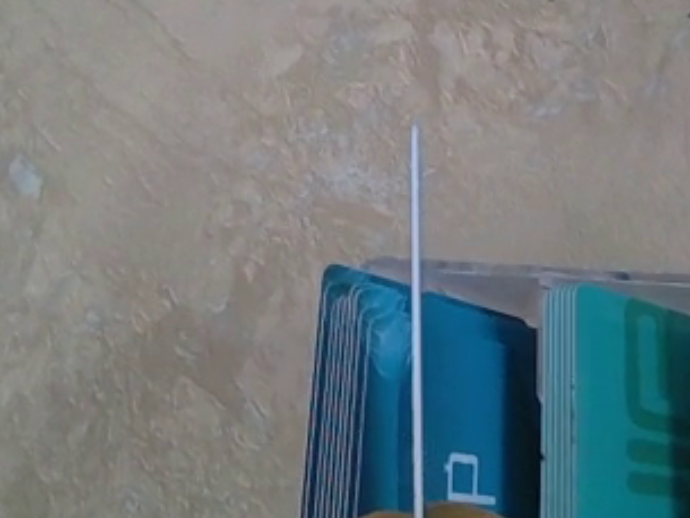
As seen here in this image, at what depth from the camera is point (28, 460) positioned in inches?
9.35

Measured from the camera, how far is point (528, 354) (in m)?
0.170

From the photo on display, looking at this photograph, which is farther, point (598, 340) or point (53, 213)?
point (53, 213)

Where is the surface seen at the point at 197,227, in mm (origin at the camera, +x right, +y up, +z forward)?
(-40, 9, 247)

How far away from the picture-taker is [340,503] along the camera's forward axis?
137 millimetres

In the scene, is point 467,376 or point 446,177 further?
point 446,177

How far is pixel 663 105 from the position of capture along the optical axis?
22.5 cm

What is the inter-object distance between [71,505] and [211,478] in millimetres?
38

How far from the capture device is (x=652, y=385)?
0.162 meters

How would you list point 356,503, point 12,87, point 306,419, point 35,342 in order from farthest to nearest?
point 12,87
point 35,342
point 306,419
point 356,503

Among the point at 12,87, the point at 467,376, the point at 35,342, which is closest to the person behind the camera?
the point at 467,376

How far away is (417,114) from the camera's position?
241mm

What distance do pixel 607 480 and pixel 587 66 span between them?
12.4 centimetres

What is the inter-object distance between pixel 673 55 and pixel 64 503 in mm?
197

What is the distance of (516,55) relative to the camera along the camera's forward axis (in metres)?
0.240

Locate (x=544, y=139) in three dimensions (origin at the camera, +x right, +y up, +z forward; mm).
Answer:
(53, 32, 230)

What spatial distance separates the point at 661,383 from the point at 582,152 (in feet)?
0.267

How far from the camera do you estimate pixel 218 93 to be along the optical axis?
258 millimetres

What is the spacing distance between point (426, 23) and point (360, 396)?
0.461 ft

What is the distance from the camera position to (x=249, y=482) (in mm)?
221

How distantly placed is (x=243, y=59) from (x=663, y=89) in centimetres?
12.0

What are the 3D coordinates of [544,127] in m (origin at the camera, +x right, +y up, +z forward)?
(0.053, 0.035, 0.231)

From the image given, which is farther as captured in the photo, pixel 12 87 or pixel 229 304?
pixel 12 87
